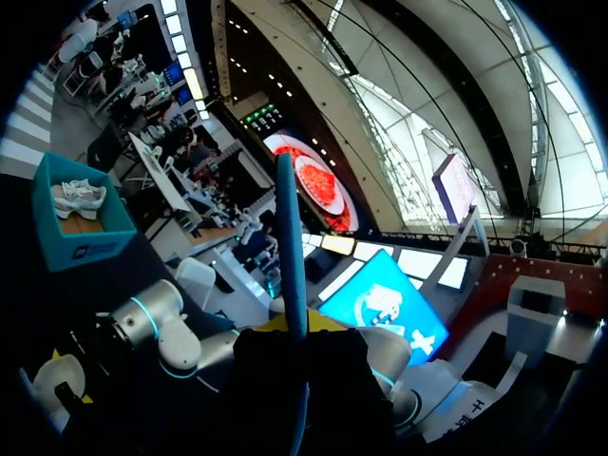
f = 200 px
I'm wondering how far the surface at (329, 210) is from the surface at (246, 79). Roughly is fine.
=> 235 in
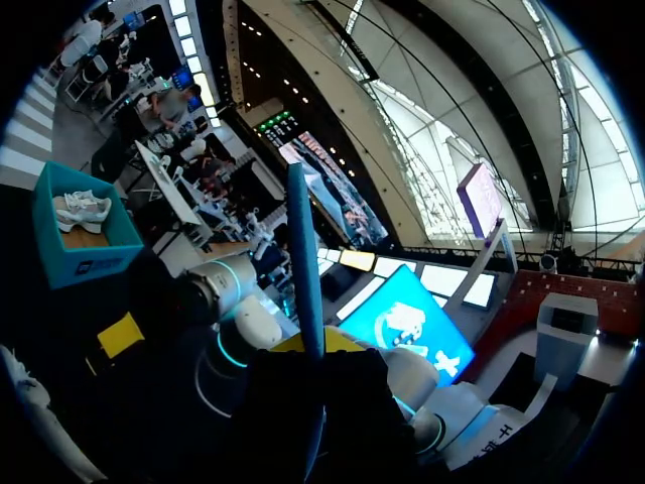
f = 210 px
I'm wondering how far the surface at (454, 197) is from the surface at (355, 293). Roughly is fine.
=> 137 in
